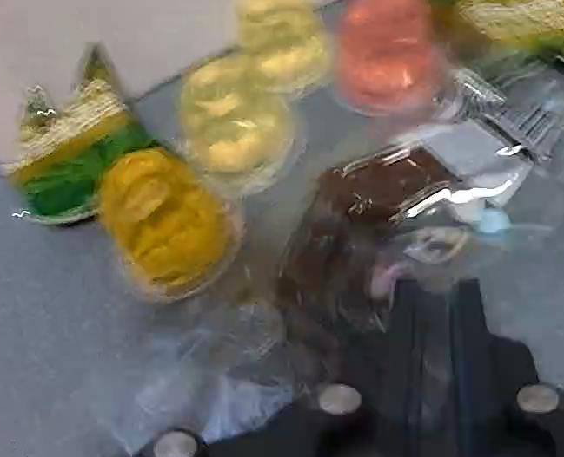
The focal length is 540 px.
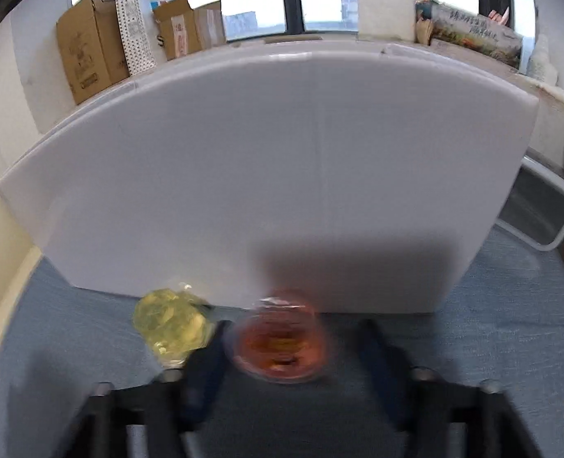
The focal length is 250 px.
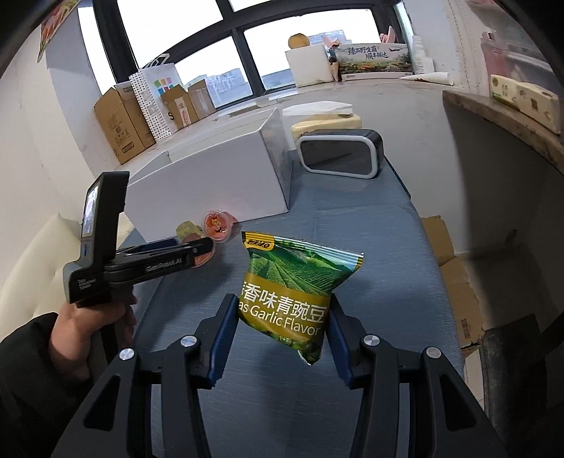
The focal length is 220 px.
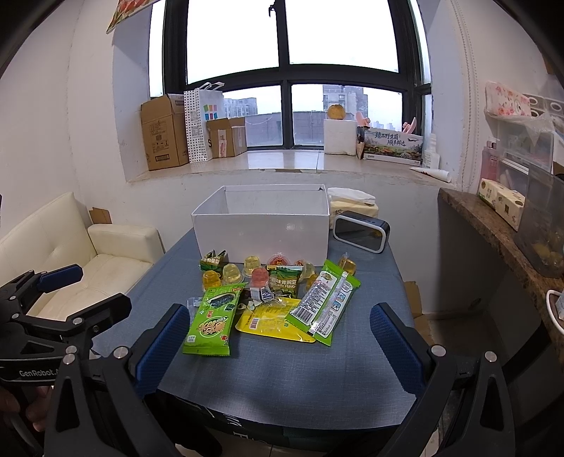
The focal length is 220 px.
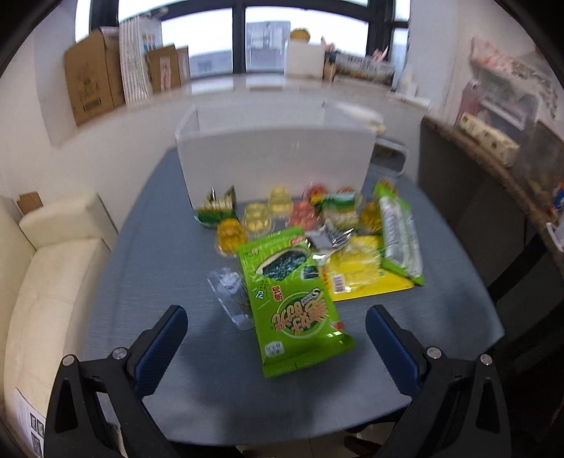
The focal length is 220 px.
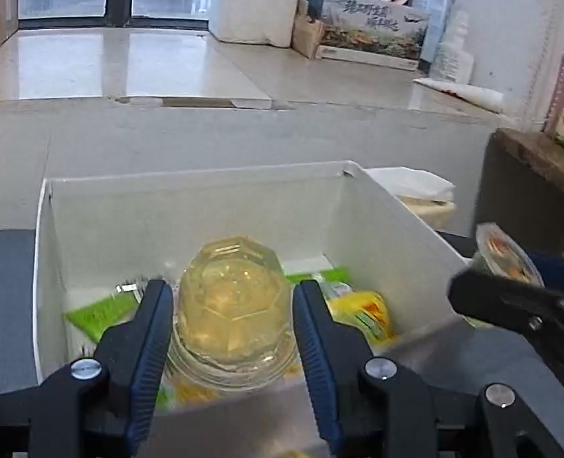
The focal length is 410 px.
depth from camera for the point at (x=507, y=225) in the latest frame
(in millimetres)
923 mm.
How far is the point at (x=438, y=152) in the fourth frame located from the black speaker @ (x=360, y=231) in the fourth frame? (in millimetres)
I get 633 mm.
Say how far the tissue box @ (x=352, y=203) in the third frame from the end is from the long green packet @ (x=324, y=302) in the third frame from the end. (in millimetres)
Around 316 mm, point to point.
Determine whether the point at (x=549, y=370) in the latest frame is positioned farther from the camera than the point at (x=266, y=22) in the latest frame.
No
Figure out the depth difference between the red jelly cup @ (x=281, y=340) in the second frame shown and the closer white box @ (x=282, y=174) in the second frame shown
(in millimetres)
29 mm.
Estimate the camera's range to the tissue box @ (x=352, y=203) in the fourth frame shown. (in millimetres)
The depth is 541 mm.
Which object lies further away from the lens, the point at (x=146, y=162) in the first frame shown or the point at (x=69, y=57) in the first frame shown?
The point at (x=69, y=57) in the first frame shown is further away.
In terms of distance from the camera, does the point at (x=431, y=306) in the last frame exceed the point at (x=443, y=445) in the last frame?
Yes
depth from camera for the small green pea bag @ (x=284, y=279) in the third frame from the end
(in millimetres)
That's 388 mm.
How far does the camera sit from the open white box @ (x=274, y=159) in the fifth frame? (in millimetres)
Approximately 275 mm.
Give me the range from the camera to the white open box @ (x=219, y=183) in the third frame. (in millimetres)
About 269 mm from the camera.
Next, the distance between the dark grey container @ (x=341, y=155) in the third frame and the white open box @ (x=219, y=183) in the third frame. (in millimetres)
Roughly 185 mm in a straight line.
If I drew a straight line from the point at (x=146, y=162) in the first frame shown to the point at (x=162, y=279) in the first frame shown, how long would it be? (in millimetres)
They're about 35 mm apart.
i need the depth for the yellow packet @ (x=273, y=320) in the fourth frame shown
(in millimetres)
Somewhere near 320 mm.
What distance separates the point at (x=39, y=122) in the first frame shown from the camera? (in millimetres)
180 mm or so.
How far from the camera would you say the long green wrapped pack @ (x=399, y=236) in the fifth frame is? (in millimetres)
236 mm from the camera.
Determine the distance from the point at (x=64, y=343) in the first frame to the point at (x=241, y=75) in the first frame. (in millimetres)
About 110 mm apart.
